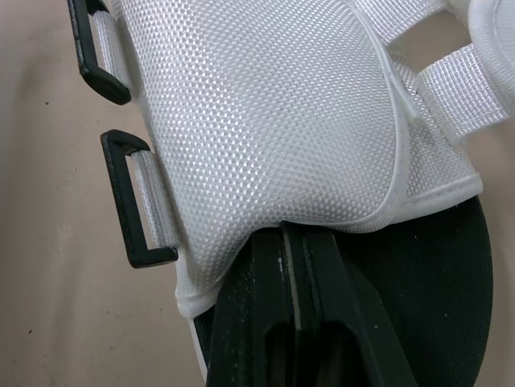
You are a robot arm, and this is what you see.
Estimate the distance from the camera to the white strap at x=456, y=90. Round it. 10cm
